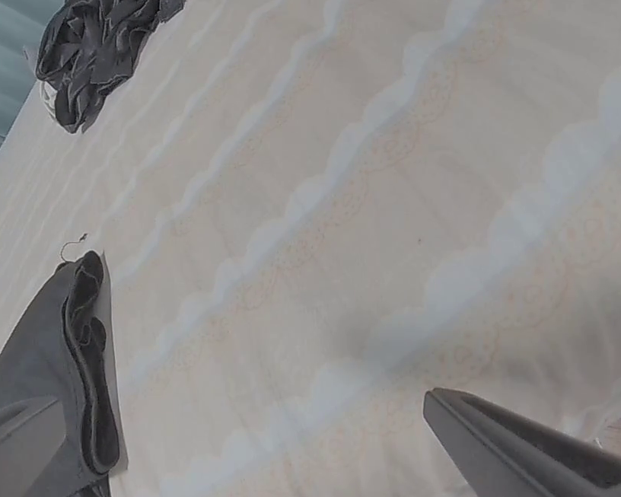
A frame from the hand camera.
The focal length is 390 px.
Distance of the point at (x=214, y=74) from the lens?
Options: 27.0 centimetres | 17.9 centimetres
27.0 centimetres
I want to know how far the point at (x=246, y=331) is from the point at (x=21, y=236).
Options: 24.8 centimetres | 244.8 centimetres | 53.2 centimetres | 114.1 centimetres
53.2 centimetres
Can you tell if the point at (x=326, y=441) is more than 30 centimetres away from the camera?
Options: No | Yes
No
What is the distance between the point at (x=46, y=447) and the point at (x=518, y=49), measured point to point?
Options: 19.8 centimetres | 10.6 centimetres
19.8 centimetres
